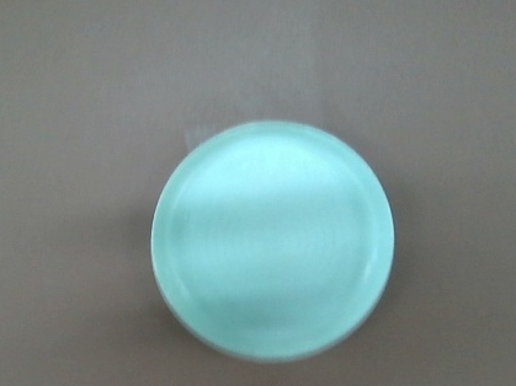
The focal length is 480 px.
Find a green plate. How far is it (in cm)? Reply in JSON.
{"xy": [272, 232], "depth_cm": 37.3}
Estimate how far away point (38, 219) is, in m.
0.39
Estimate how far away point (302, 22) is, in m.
0.34
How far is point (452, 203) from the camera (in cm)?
36.0
